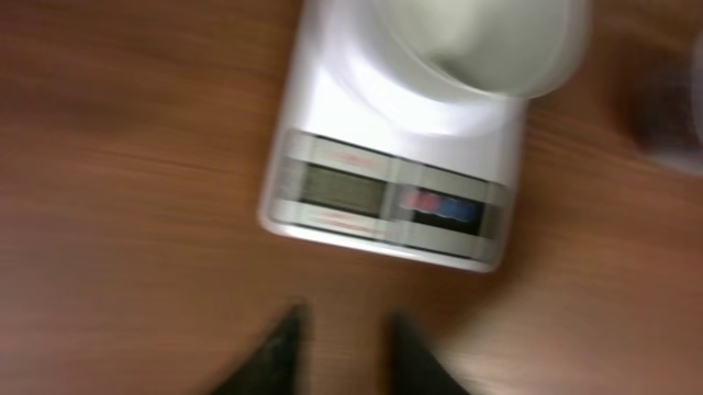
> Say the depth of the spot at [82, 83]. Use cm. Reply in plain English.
Around 19.8 cm.
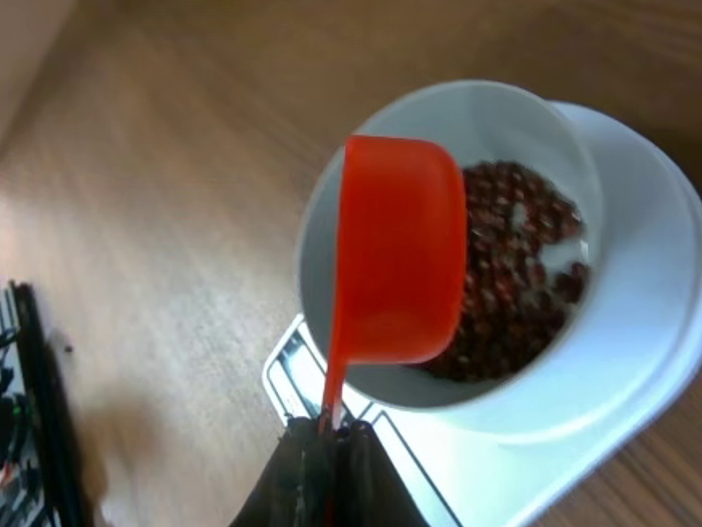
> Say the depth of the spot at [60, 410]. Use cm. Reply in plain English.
Around 49.2 cm.
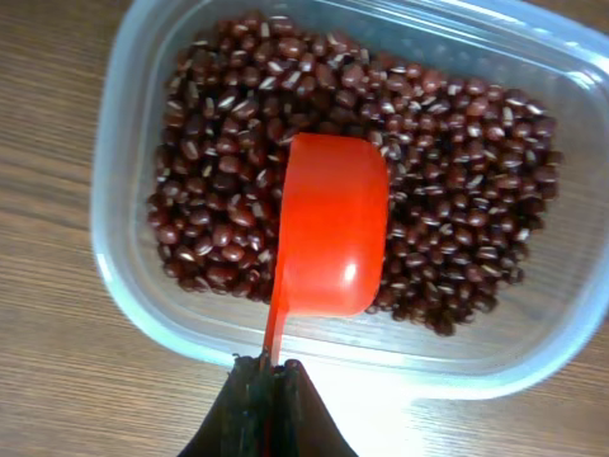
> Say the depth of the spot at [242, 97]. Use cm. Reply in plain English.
Around 13.4 cm.
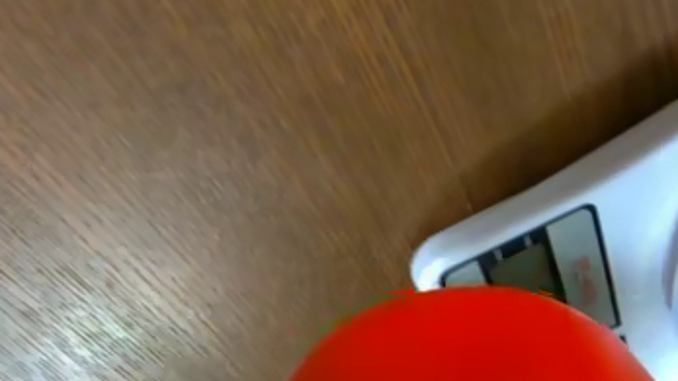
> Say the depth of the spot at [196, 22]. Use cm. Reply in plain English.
Around 16.2 cm.
